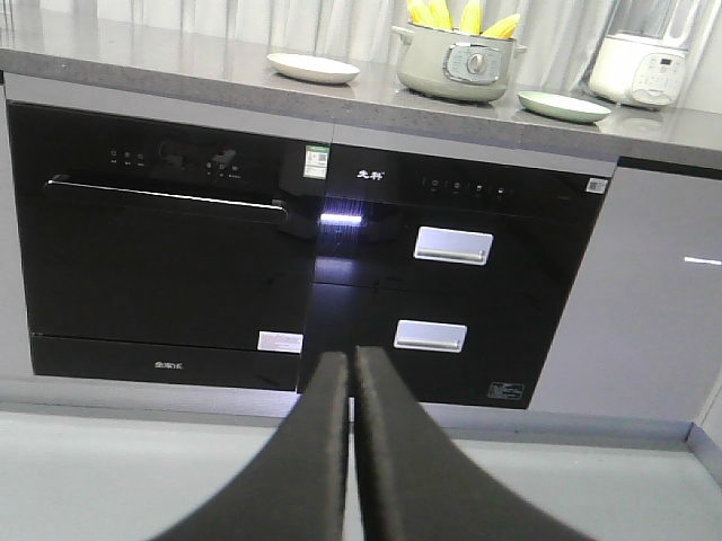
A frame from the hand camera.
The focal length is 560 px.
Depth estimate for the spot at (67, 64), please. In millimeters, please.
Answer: 972 mm
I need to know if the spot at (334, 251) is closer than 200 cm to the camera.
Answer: yes
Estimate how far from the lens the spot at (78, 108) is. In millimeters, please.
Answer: 1011 mm
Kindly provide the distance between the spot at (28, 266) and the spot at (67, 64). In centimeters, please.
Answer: 41.7 cm
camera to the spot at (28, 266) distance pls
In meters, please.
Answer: 1.129 m
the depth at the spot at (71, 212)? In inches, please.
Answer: 42.8 in
